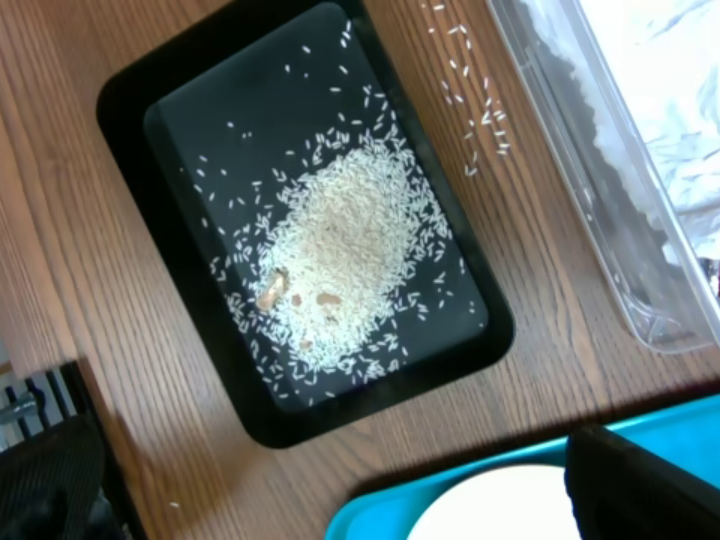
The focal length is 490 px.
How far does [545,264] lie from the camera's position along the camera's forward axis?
0.326 metres

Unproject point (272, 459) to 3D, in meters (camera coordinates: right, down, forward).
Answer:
(-0.066, 0.141, 0.359)

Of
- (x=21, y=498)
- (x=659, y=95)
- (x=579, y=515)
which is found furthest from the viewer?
(x=659, y=95)

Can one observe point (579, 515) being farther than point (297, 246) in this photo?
No

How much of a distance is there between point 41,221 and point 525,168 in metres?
0.361

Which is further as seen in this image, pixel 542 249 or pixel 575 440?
pixel 542 249

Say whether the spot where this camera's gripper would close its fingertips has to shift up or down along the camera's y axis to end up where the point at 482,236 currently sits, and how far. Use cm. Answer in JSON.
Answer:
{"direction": "up", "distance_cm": 5.7}

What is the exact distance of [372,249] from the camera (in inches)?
13.22

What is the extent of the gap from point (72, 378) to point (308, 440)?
193 mm

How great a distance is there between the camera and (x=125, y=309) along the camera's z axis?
0.364 meters

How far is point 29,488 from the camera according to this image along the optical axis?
7.1 centimetres

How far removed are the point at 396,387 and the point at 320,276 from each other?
3.68 inches

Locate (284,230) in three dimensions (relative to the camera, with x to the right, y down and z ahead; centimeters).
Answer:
(-5.4, -2.8, 34.2)

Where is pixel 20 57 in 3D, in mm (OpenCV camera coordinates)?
(-261, -163, 359)

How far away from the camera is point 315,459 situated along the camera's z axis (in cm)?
35.5

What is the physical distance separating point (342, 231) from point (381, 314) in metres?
0.063

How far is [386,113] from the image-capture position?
0.328m

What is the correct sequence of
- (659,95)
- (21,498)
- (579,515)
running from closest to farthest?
(21,498) < (579,515) < (659,95)

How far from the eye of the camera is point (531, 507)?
0.330m

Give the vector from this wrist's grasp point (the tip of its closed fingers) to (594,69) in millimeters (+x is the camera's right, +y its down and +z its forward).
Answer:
(113, -126, 133)

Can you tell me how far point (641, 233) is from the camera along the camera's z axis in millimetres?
278

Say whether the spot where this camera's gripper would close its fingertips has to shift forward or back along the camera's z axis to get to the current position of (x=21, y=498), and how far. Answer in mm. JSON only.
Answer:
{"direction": "back", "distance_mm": 26}

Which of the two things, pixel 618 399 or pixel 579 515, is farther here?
pixel 618 399

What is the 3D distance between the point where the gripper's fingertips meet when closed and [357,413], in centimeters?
25.7

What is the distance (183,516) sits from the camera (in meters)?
0.372

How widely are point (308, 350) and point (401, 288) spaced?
8.0cm

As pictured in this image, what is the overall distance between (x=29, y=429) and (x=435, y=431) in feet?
1.026
